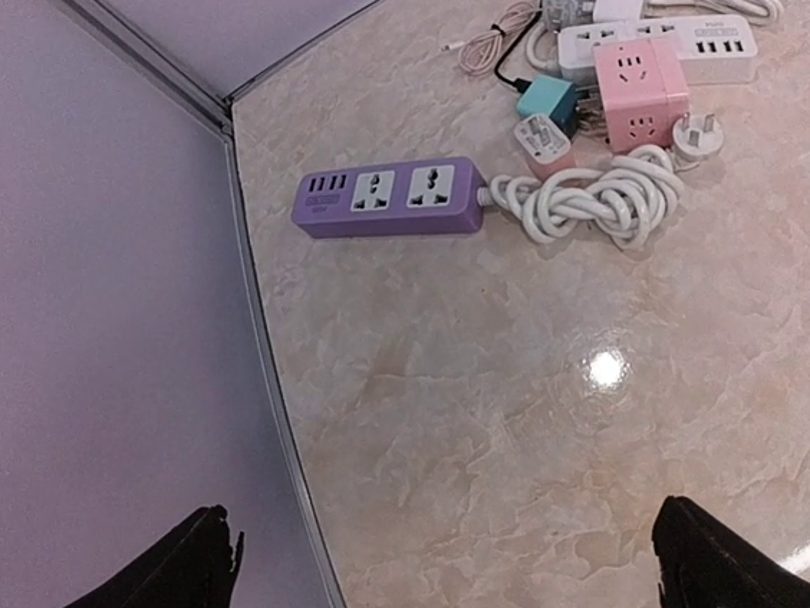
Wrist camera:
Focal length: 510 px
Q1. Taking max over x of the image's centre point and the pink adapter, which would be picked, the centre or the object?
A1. The object

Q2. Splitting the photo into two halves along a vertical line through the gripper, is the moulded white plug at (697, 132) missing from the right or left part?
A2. Left

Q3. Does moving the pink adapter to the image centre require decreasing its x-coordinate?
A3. Yes

